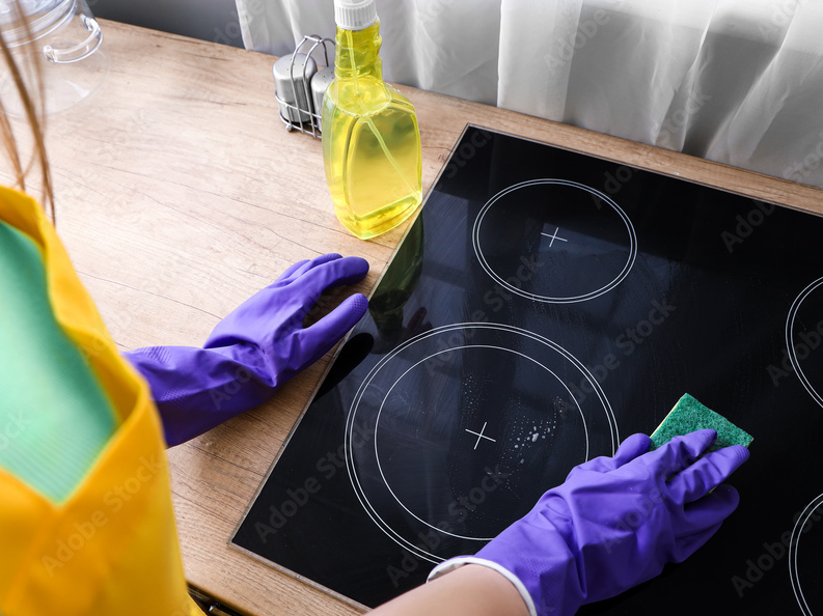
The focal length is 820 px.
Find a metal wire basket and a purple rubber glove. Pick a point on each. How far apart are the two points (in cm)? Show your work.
Metal wire basket: pixel (300, 85), depth ≈ 79.4 cm
Purple rubber glove: pixel (611, 527), depth ≈ 58.4 cm
Difference across the image ≈ 45.1 cm
Depth difference = 79.4 − 58.4 = 21.0 cm
Straight-line distance = √(difference across the image² + depth difference²) = √(45.1² + 21.0²) = 49.7 cm
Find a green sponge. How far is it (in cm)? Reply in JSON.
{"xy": [697, 421], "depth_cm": 62.3}
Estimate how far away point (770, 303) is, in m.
0.68
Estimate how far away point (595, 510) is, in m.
0.59
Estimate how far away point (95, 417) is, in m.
0.36
